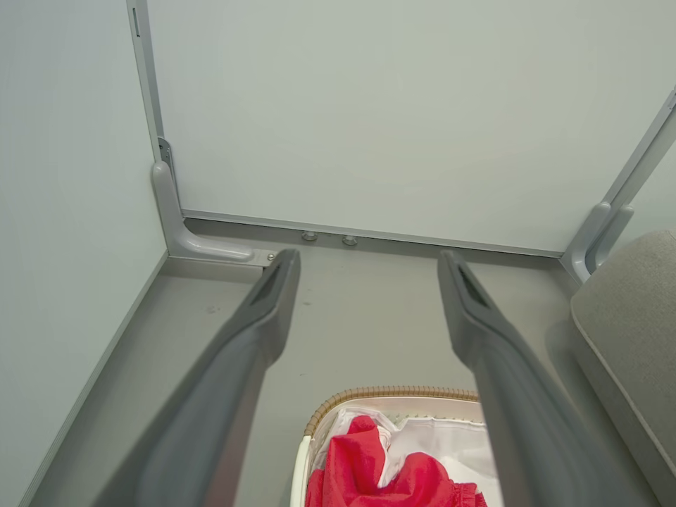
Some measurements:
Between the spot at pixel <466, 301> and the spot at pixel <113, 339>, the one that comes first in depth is the spot at pixel <466, 301>.
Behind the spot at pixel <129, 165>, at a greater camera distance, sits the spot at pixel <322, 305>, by 22.7 centimeters.
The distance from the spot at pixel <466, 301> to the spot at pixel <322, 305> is 63.0 centimeters.
